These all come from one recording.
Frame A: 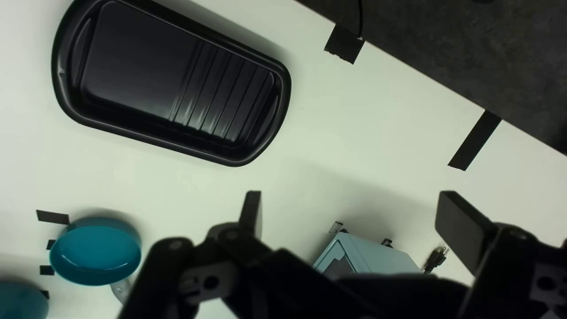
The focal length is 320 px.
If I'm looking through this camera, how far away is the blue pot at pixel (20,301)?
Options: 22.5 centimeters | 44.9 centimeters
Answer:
44.9 centimeters
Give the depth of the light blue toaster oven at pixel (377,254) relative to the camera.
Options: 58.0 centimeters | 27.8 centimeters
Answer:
58.0 centimeters
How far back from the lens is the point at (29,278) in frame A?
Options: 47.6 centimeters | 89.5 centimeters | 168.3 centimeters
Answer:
47.6 centimeters
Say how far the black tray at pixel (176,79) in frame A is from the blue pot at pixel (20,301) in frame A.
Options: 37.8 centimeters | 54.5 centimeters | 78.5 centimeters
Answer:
37.8 centimeters
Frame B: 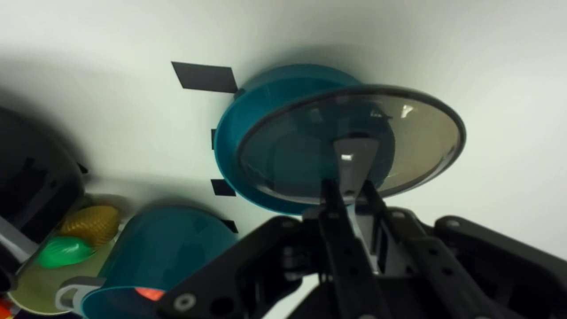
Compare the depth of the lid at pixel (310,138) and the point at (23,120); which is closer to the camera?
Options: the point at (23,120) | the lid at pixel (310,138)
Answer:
the lid at pixel (310,138)
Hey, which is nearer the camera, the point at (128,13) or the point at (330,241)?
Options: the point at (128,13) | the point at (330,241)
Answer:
the point at (330,241)
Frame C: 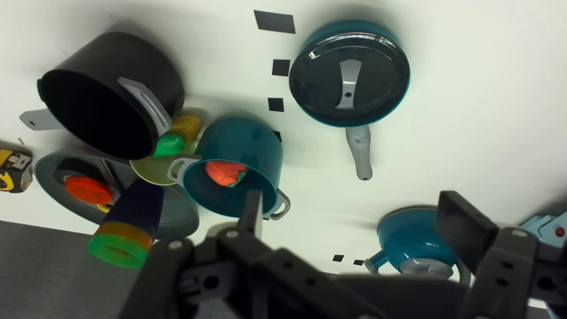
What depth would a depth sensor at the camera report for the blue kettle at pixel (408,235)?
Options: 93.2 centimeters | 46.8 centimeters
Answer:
46.8 centimeters
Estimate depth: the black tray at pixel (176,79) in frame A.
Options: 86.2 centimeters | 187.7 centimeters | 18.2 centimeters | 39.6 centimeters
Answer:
39.6 centimeters
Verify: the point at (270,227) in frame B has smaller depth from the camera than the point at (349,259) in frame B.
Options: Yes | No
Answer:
No
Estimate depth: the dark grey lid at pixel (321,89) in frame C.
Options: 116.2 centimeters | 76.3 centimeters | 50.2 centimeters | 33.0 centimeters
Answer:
33.0 centimeters
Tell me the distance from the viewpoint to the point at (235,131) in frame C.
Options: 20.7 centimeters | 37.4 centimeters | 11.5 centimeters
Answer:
37.4 centimeters
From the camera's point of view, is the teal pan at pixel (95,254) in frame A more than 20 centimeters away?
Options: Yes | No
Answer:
Yes
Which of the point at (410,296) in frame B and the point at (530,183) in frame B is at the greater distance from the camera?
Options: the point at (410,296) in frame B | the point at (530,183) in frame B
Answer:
the point at (530,183) in frame B
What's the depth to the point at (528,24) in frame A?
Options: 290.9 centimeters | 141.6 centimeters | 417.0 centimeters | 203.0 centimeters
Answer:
141.6 centimeters
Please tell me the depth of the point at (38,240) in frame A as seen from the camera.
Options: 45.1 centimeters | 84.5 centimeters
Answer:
45.1 centimeters
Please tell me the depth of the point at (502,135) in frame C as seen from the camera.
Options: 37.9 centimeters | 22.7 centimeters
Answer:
37.9 centimeters
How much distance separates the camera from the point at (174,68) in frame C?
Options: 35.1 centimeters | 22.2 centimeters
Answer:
35.1 centimeters
